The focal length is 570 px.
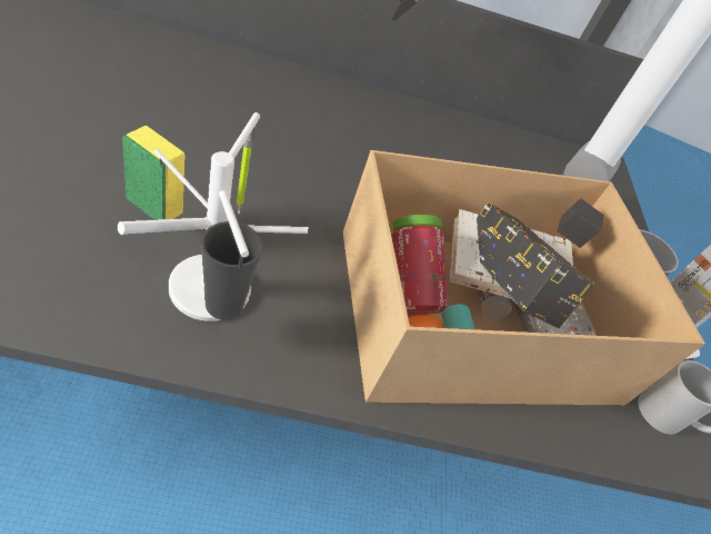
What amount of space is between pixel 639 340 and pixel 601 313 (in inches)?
8.38

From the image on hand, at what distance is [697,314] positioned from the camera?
883mm

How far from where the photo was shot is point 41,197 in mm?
818

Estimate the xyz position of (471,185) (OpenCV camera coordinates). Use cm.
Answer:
(17.7, -12.5, 87.0)

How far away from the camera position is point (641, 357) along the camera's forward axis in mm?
727

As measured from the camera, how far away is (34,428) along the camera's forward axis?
1490 millimetres

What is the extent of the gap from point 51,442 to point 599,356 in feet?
4.525

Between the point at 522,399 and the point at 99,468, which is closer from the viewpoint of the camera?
the point at 522,399

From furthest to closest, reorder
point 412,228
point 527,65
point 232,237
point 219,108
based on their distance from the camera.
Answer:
1. point 527,65
2. point 219,108
3. point 412,228
4. point 232,237

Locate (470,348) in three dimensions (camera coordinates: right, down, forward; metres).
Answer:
(0.133, 0.095, 0.660)

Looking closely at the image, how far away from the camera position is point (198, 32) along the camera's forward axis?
4.045 ft

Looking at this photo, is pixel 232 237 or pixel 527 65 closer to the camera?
pixel 232 237

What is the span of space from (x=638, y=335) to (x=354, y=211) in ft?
1.472

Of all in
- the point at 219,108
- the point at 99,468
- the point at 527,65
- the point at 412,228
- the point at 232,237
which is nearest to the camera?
the point at 232,237

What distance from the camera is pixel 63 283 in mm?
739

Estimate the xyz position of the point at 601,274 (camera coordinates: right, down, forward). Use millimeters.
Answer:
(391, 11, 906)

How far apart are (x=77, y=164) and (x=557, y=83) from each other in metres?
0.965

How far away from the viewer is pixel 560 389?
2.542 feet

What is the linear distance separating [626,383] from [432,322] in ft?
0.941

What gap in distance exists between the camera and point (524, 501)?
1704 mm

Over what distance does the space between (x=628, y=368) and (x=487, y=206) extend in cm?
29.7

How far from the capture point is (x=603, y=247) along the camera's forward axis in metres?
0.905

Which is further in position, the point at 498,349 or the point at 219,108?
the point at 219,108
